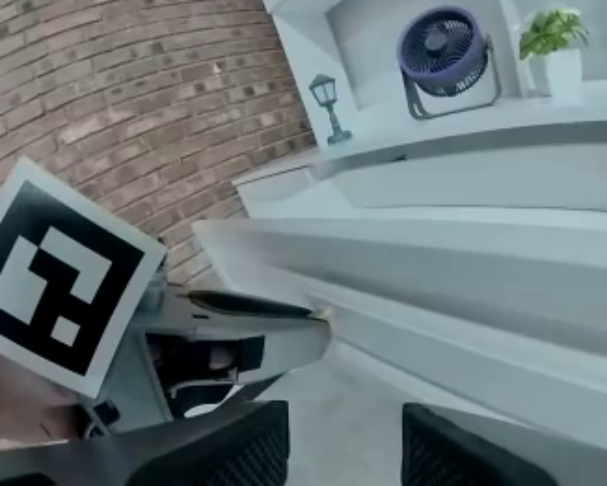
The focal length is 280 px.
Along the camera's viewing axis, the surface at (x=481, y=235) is 10.3 cm out.
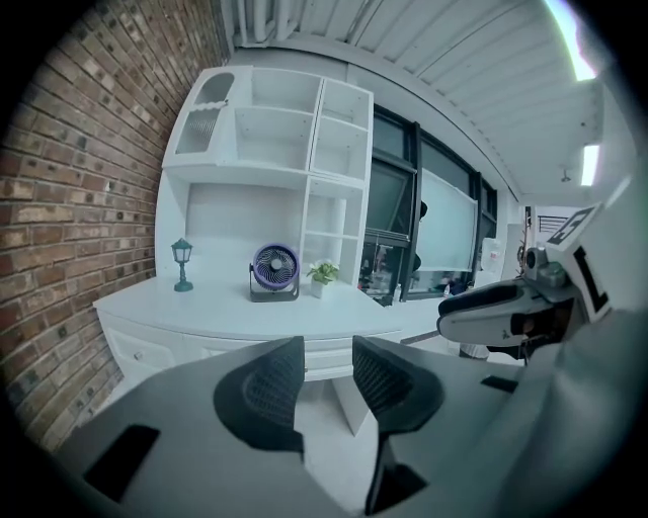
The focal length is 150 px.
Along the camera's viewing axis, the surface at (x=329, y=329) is 37.8 cm out.
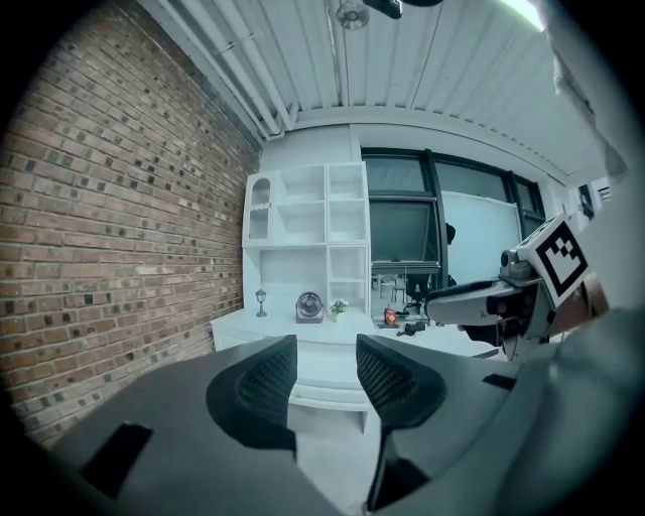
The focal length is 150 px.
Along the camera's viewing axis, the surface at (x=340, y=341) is 68.1 cm out.
